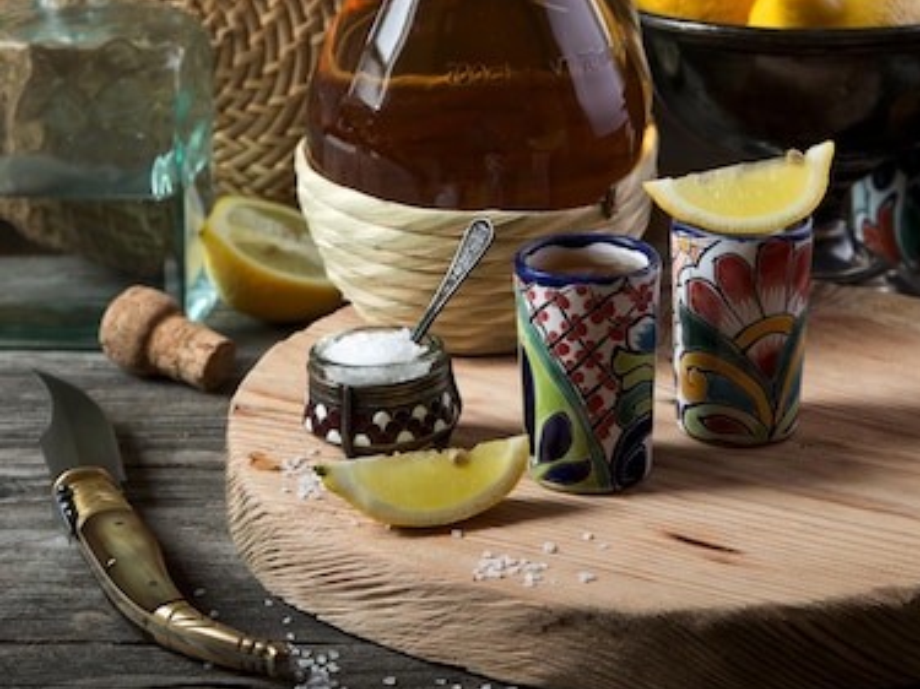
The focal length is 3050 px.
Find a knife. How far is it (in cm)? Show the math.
Position in the image: (133, 543)
Edges: (38, 373), (268, 677)
Size in pixels = √((268 − 38)² + (677 − 373)²) = 381 px
Real size ≈ 11.2 cm
Depth = focal length × real size ÷ size in pixels = 3050 × 11.2 ÷ 381 = 89.7 cm
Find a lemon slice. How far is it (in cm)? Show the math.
Position in the image: (430, 481)
Edges: (332, 491), (523, 469)
Size in pixels = √((523 − 332)² + (491 − 469)²) = 192 px
Real size ≈ 5.5 cm
Depth = focal length × real size ÷ size in pixels = 3050 × 5.5 ÷ 192 = 87.4 cm
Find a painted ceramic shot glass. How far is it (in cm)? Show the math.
Position in the image: (587, 359)
Edges: (585, 234), (590, 491)
Size in pixels = √((590 − 585)² + (491 − 234)²) = 257 px
Real size ≈ 7.5 cm
Depth = focal length × real size ÷ size in pixels = 3050 × 7.5 ÷ 257 = 89.0 cm
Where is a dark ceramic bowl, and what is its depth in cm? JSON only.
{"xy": [837, 89], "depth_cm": 103.9}
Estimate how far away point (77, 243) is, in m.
1.121
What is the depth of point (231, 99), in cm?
115.2
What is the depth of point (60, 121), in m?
1.067
